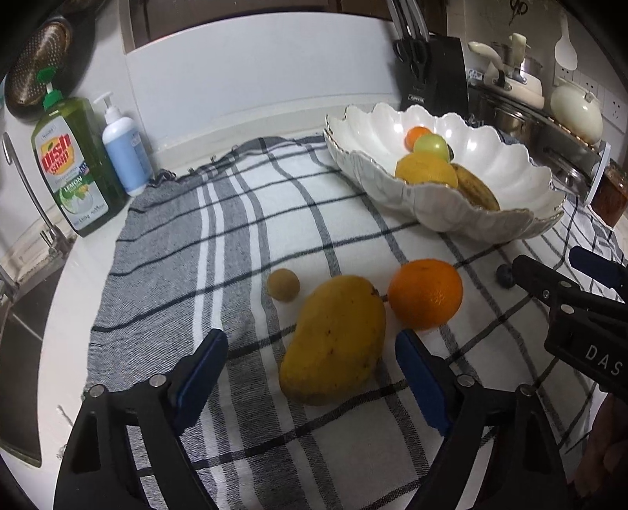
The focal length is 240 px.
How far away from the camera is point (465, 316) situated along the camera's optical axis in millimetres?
145

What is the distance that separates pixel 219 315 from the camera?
16.1cm

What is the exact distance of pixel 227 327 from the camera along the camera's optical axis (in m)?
0.154

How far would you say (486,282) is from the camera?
0.527ft

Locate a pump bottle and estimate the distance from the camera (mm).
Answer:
(126, 153), 253 mm

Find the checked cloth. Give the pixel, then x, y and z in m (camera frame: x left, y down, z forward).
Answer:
[236, 235], at (0.070, -0.028, 0.216)

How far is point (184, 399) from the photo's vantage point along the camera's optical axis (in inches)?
2.47

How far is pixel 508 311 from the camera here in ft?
0.462

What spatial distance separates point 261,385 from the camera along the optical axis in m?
0.128

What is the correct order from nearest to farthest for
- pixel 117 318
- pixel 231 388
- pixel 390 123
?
pixel 231 388 < pixel 117 318 < pixel 390 123

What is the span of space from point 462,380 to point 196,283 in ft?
0.621

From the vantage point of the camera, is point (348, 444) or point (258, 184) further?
point (258, 184)

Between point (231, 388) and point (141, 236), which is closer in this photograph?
point (231, 388)

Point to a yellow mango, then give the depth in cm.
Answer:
(334, 337), 11.1 cm

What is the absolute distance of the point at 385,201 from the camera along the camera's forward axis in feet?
0.613

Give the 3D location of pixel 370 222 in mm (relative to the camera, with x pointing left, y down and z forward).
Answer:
(-55, -41, 216)

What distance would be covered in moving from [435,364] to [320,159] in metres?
0.294

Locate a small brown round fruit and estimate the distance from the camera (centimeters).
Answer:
(283,285), 15.7 centimeters

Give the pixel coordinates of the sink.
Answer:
(24,314)

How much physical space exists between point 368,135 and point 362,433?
32.7cm

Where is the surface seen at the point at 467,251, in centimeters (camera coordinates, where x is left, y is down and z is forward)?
(-14.1, -1.4, 18.4)

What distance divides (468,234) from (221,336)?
19.0 cm
